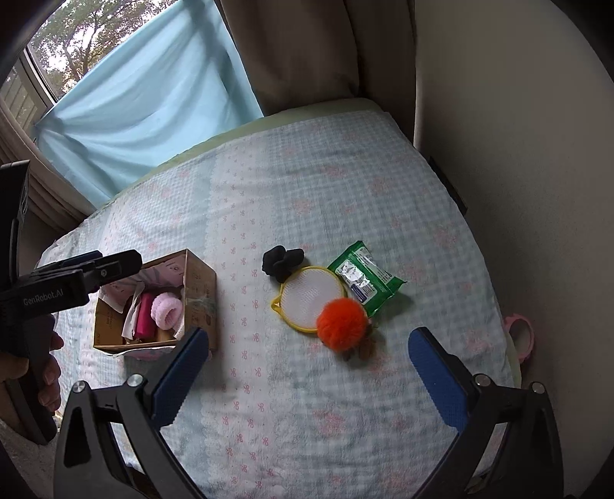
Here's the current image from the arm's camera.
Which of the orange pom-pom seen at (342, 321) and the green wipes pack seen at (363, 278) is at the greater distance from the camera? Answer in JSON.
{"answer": "green wipes pack"}

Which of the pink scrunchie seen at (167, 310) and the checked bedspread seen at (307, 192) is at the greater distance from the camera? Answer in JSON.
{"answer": "checked bedspread"}

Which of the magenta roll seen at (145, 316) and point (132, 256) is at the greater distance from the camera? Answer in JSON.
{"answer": "magenta roll seen at (145, 316)"}

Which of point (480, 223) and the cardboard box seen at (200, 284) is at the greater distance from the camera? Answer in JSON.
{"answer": "point (480, 223)"}

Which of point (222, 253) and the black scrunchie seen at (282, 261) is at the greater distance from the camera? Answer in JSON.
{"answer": "point (222, 253)"}

